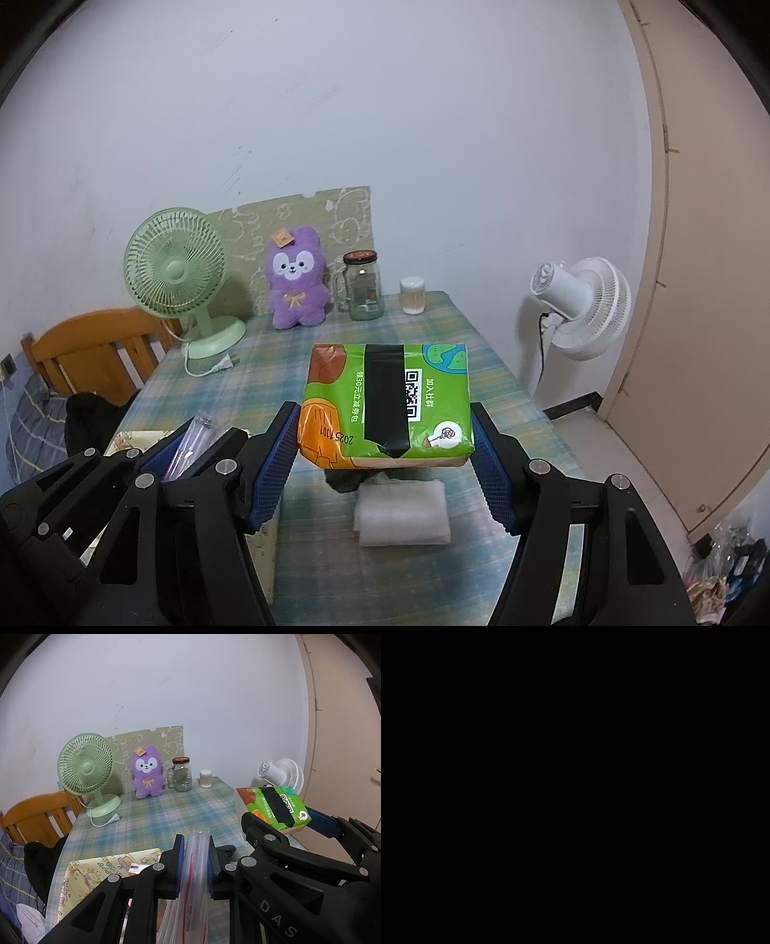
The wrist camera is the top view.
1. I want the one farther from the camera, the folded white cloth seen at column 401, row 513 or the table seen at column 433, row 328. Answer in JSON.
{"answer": "table"}
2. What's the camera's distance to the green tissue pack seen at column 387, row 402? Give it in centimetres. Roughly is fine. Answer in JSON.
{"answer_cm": 12}
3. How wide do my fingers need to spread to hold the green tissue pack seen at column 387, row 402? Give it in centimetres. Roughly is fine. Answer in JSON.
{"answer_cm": 7}
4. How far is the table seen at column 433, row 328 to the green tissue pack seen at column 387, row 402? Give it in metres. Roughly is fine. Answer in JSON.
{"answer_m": 0.49}
